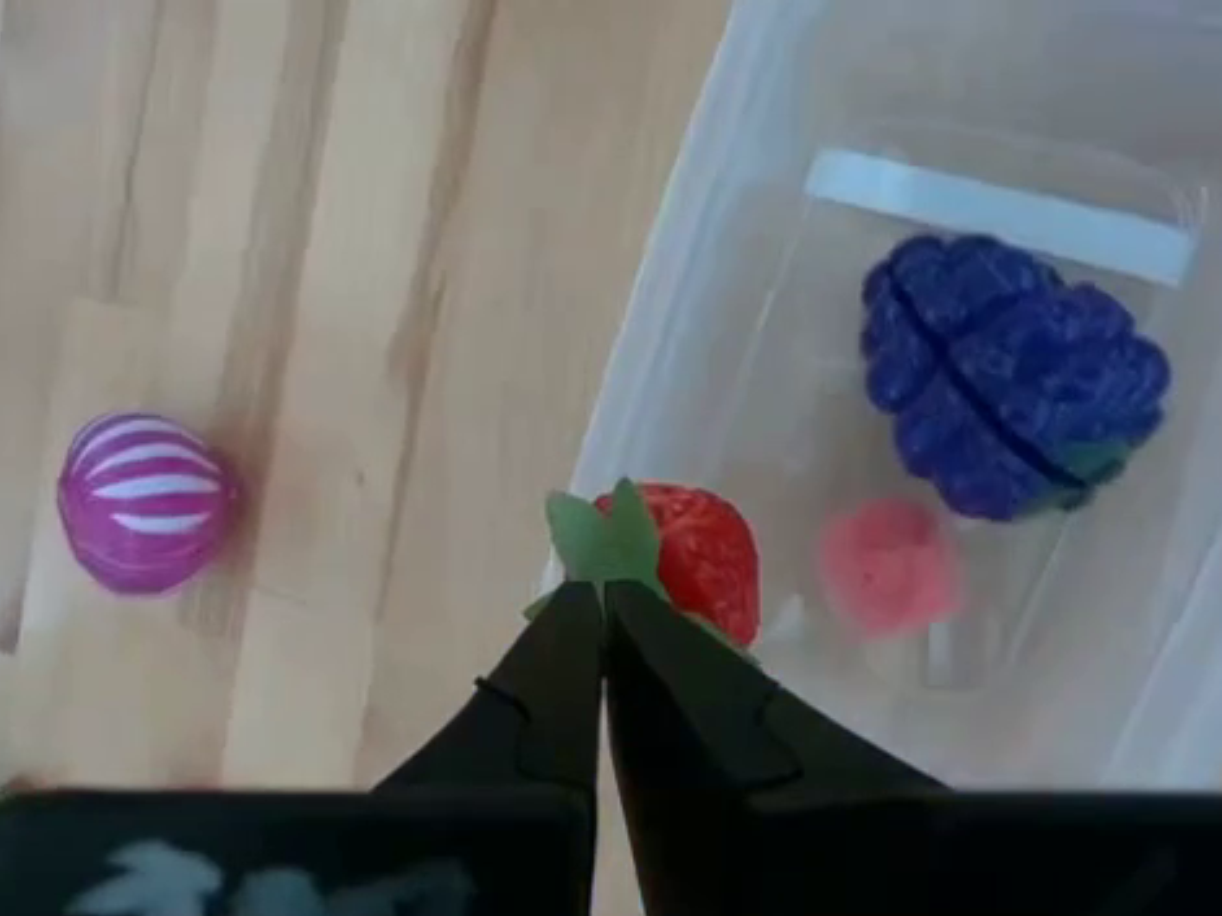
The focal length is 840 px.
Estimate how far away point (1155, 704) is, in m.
0.186
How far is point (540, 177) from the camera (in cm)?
23.0
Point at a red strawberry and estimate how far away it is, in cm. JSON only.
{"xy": [706, 546], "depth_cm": 12.5}
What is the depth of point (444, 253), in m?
0.240
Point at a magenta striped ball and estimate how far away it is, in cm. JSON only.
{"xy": [146, 483], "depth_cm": 22.6}
